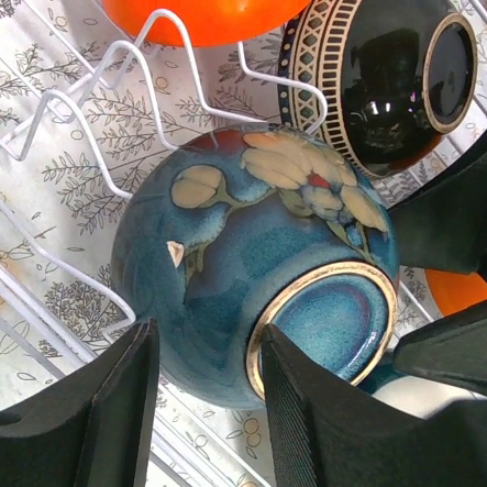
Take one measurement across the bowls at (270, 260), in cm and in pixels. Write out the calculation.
Physical size ≈ 10.3 cm
Endpoints: (123, 298), (394, 229)
Apparent size = √((394 - 123)² + (298 - 229)²) = 280 px
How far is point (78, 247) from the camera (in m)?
0.253
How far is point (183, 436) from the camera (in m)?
0.258
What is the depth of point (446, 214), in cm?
23.8
